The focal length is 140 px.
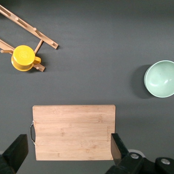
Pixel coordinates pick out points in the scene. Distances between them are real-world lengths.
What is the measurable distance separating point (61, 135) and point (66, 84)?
0.214 meters

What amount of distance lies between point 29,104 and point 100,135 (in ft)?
1.032

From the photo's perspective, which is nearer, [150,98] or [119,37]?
[119,37]

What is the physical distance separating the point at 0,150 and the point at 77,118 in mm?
366

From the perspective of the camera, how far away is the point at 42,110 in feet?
1.841

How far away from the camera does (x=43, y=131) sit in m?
0.574

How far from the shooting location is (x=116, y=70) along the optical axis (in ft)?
1.860

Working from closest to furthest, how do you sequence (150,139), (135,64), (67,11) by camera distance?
(67,11)
(135,64)
(150,139)

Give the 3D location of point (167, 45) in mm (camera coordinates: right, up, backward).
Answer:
(307, 158, -565)

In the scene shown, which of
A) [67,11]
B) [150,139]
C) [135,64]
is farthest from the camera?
[150,139]

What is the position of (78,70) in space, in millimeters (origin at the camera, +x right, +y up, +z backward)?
(-34, 65, -559)

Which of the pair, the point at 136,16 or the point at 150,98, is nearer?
the point at 136,16

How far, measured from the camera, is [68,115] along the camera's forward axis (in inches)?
22.40

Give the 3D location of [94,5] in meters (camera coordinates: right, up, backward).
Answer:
(0.030, 0.303, -0.532)

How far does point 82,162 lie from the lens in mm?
607

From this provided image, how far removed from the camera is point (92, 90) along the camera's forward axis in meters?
0.572

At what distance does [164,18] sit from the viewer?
55.2cm

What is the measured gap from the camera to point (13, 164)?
11.4cm

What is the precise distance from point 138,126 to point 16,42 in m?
0.591

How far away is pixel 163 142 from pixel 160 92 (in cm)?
23.0

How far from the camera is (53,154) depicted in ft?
1.926

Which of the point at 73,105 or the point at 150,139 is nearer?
the point at 73,105

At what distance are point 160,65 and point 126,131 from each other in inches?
11.56
